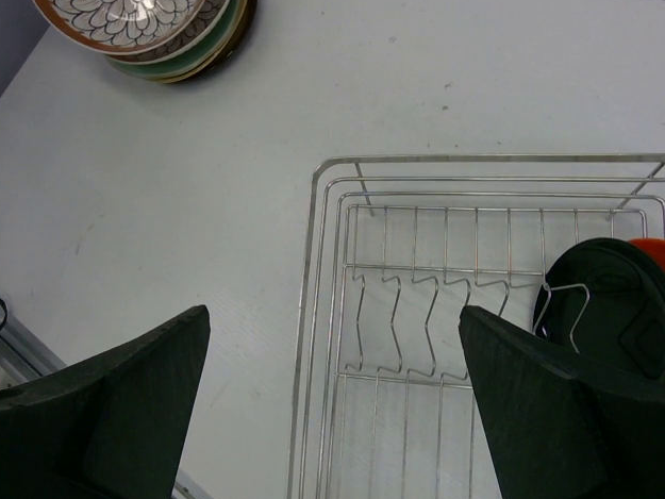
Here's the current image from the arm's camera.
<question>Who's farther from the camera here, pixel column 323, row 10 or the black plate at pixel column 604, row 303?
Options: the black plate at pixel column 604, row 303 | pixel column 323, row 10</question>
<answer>pixel column 323, row 10</answer>
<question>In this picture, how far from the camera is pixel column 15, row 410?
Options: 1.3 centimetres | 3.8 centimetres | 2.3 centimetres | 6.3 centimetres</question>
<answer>6.3 centimetres</answer>
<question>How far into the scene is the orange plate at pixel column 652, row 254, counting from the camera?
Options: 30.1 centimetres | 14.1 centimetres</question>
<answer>30.1 centimetres</answer>
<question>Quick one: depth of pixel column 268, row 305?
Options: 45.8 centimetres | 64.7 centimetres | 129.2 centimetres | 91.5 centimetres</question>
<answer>45.8 centimetres</answer>
